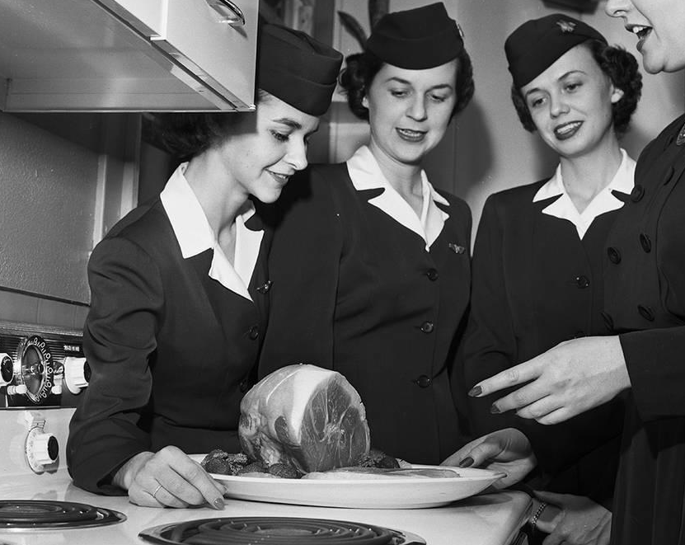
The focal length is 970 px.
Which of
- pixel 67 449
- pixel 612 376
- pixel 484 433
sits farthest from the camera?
pixel 484 433

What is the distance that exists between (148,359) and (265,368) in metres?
0.29

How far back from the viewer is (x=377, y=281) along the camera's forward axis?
1849 mm

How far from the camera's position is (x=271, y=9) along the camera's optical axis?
267 centimetres

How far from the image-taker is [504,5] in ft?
10.3

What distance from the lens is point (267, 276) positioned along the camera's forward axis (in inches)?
65.9

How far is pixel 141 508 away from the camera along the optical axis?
1164mm

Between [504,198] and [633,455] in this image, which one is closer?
[633,455]

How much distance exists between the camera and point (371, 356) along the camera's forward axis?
1.85m

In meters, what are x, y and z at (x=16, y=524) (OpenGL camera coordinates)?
(-0.32, -0.24, -0.97)

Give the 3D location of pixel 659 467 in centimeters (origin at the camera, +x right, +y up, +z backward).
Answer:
(36, -22, -110)

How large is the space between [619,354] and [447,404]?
92 cm

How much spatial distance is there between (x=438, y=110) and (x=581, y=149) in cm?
33

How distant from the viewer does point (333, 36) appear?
3110 millimetres

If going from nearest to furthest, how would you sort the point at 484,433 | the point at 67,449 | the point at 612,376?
the point at 612,376, the point at 67,449, the point at 484,433

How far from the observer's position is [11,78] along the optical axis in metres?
1.55

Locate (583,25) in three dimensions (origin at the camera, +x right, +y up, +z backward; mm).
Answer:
(537, 550, -2130)

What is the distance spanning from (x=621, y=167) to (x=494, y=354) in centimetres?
53

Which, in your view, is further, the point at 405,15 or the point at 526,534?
the point at 405,15

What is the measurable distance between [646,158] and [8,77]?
98cm

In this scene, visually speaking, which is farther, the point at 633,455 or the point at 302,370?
the point at 302,370

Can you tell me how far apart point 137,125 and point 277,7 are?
89 centimetres

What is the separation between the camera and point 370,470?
4.23 feet
